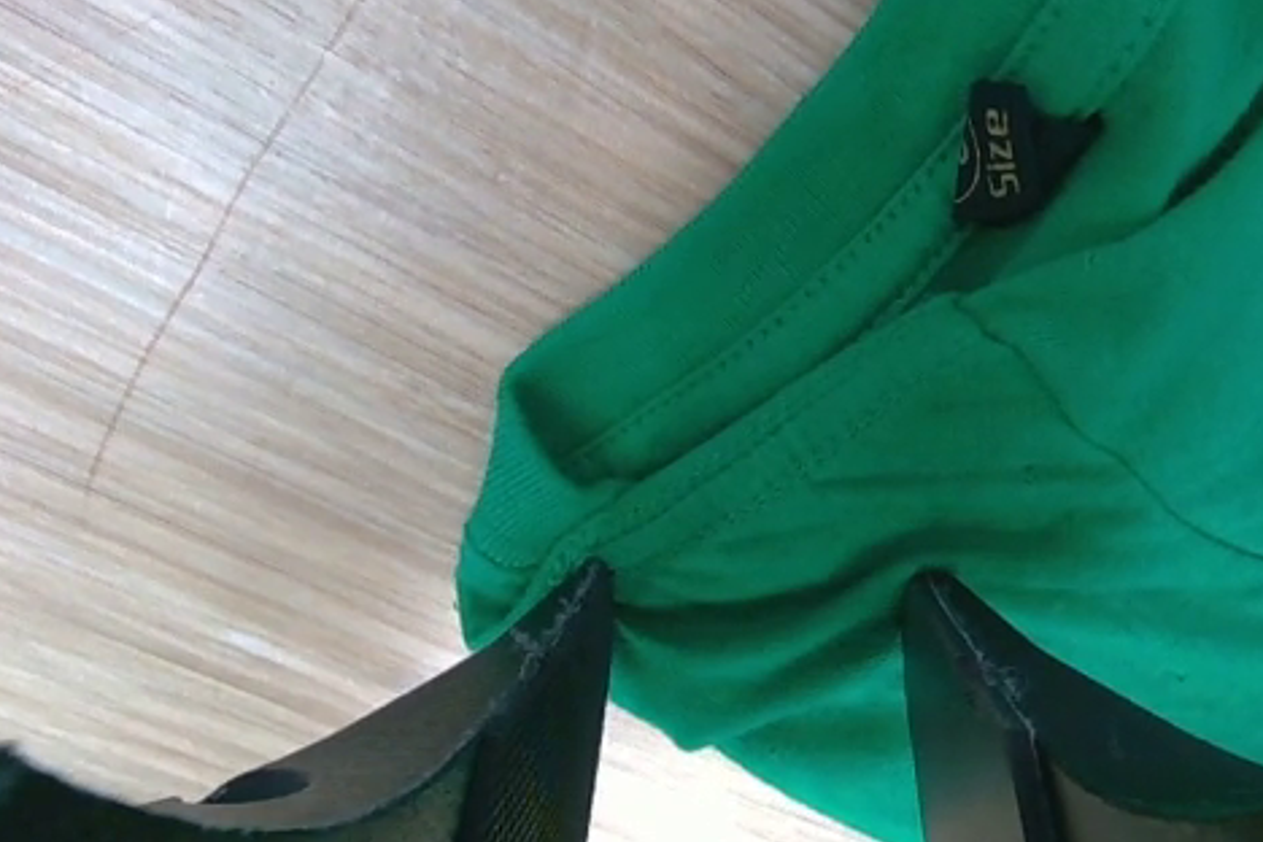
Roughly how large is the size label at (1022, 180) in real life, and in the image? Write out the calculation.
Real span ≈ 1.3 cm
Edges: (1015, 223), (1037, 106)
Apparent span = √((1037 − 1015)² + (223 − 106)²) = 119 px
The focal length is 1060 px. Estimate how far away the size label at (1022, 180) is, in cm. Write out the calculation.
Distance = focal length × real span ÷ apparent span = 1060 × 1.3 ÷ 119 = 11.6 cm
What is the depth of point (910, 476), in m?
0.141
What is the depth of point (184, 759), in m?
0.165
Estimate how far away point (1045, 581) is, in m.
0.149
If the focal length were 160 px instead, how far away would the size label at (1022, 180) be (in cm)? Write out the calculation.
Distance = focal length × real span ÷ apparent span = 160 × 1.3 ÷ 119 = 1.7 cm
